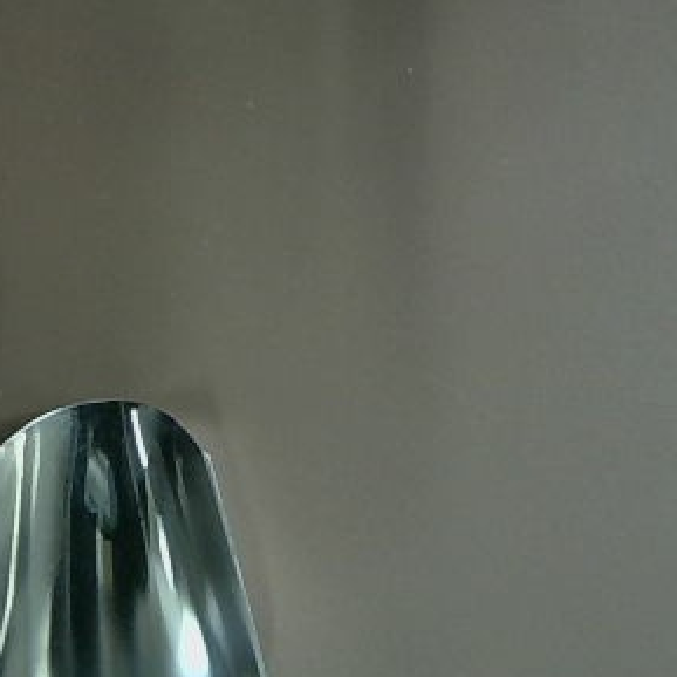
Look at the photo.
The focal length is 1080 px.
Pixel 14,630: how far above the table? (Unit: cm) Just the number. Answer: 2.8
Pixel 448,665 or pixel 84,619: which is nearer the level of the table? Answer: pixel 448,665
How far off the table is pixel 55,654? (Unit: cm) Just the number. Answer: 2.7
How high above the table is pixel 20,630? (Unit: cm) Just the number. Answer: 2.8
